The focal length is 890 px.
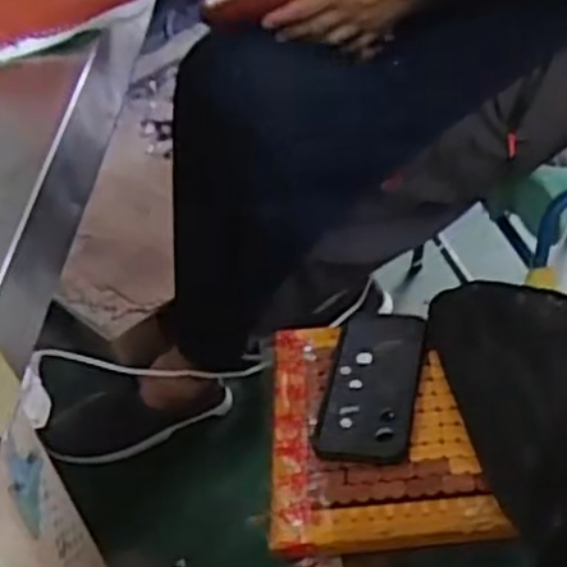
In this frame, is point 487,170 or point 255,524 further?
point 255,524

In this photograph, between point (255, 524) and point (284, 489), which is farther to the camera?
point (255, 524)

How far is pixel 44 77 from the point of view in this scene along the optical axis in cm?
84.1

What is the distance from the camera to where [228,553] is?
121.2 cm

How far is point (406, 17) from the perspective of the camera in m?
1.05

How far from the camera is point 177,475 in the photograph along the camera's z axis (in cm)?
133.1

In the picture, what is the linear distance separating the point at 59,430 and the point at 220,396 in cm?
24.6

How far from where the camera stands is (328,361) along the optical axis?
2.676 feet

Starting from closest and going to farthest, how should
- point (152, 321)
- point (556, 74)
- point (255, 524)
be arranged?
1. point (556, 74)
2. point (255, 524)
3. point (152, 321)

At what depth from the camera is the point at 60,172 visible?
0.71 metres

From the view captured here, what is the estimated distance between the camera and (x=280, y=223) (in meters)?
1.09

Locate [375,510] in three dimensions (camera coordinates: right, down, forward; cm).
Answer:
(7.2, 17.7, 68.1)

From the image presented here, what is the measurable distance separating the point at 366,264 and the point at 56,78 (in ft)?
1.37

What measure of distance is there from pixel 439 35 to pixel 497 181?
0.591 feet

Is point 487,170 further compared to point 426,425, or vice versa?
point 487,170

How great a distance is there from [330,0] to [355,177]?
0.633 ft

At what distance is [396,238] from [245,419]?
0.47 m

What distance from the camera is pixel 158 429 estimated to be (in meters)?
1.39

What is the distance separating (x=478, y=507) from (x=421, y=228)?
48.0 cm

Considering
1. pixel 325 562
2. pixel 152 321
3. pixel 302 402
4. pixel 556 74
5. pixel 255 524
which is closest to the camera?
pixel 325 562

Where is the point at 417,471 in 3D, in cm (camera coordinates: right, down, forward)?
(10.8, 15.1, 70.1)

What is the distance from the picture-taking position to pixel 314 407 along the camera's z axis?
0.79 meters

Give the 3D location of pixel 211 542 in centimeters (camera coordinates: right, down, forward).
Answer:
(-10.1, 36.2, 123.3)
